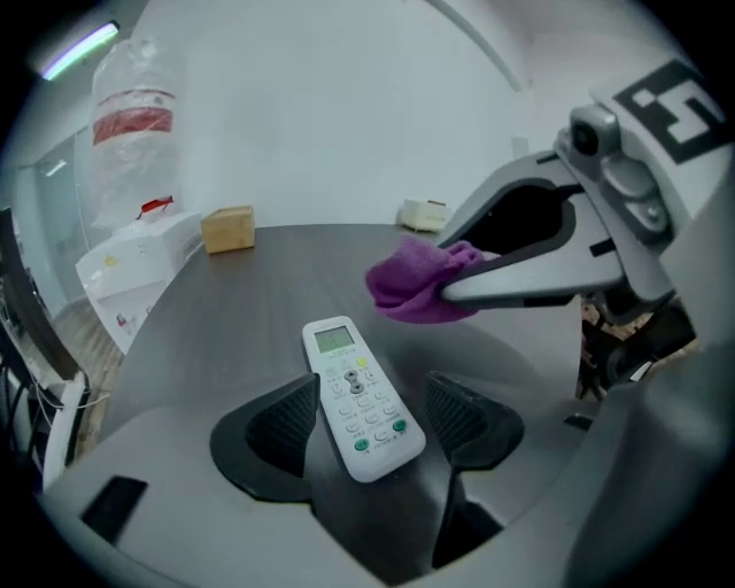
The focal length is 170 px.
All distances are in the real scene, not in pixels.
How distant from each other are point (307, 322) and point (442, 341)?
0.15m

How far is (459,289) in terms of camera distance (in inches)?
3.87

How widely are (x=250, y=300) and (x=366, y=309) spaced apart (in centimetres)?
15.5

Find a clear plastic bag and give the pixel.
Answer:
(131, 114)

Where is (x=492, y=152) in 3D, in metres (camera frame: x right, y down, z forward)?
(0.811, -0.932, 0.821)

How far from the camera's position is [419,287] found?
114 millimetres

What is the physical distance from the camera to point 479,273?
9.0 cm

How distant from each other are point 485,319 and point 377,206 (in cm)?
65.4

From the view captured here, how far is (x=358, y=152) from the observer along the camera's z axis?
55.0 cm

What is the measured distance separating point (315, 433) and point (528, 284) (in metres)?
0.15

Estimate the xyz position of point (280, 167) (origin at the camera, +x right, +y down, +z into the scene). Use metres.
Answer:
(-0.296, -0.413, 0.462)

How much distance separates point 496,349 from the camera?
0.576 feet

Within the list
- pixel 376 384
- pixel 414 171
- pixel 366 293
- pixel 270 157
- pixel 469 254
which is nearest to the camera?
pixel 469 254

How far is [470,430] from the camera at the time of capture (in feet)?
0.17

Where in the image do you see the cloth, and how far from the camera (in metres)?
(418, 279), 0.109 metres

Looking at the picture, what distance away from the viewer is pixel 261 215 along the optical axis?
0.51m

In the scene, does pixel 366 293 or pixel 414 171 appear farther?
pixel 414 171

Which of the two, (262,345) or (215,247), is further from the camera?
(215,247)

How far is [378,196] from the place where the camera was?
0.69 m
